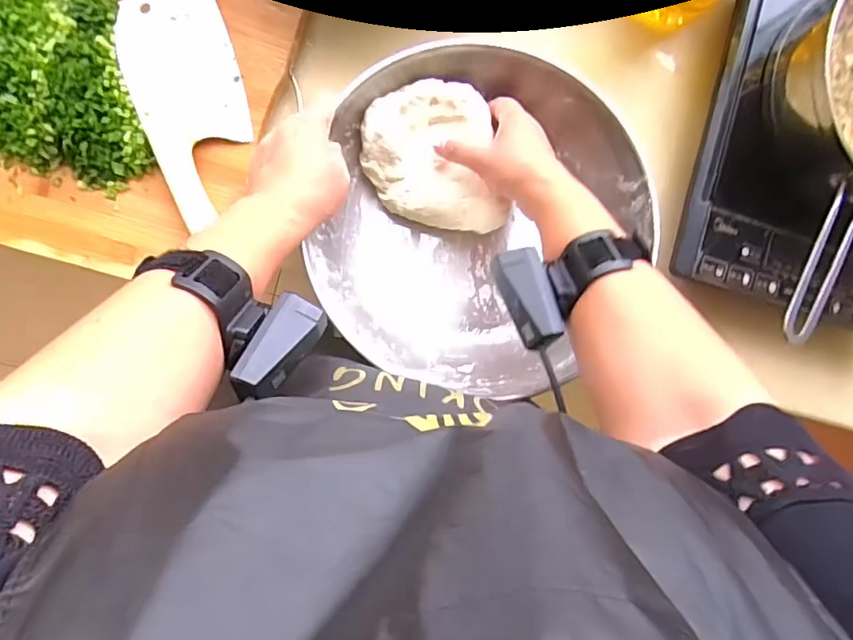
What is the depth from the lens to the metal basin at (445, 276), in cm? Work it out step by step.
Edge pixels: (479, 42), (479, 395)
Real size across the view ≈ 32.7 cm
Size in pixels = 395 − 42 = 353 px
Focal length ≈ 530 px
Depth = focal length × real size / size in pixels = 530 × 32.7 / 353 = 49.1 cm
